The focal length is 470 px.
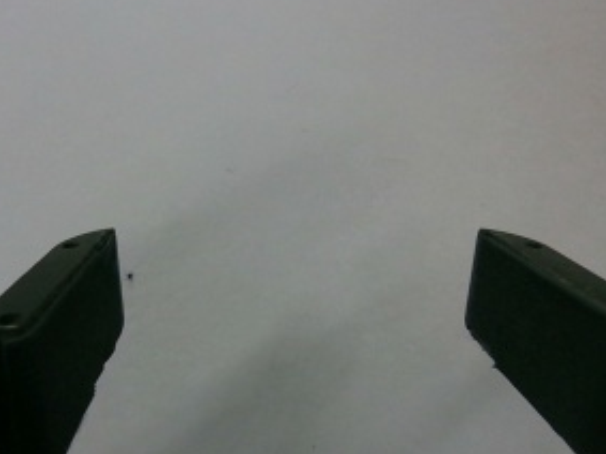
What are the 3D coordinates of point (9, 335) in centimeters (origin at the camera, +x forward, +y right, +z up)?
(6.0, -4.0, -1.5)

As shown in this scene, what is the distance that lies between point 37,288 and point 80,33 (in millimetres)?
205

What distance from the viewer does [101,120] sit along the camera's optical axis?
0.640 ft

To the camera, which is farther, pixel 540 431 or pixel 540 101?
pixel 540 101

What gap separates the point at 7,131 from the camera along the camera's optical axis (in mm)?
193

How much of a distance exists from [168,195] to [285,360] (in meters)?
0.077

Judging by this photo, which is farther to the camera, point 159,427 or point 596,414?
point 159,427

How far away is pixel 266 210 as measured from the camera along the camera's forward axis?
0.170 meters

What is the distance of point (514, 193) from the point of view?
0.172m

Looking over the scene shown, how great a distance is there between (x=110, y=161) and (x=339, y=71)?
4.19 inches

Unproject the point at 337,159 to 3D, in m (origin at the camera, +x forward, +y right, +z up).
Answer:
(0.182, 0.013, 0.026)

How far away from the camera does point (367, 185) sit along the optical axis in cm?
17.5

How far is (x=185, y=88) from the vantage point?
204 mm

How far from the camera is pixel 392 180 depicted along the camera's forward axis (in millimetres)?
176

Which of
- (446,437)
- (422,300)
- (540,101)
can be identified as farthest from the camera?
(540,101)

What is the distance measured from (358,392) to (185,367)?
53mm

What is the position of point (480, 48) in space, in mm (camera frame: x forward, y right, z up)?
(213, 78, 79)

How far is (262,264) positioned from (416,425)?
0.220 feet

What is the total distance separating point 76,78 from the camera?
21.1 centimetres

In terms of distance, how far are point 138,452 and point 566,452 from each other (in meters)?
0.116

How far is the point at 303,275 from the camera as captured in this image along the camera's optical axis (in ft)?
0.513

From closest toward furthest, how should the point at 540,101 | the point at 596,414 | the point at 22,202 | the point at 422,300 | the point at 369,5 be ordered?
the point at 596,414, the point at 422,300, the point at 22,202, the point at 540,101, the point at 369,5

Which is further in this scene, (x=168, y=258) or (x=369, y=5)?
(x=369, y=5)
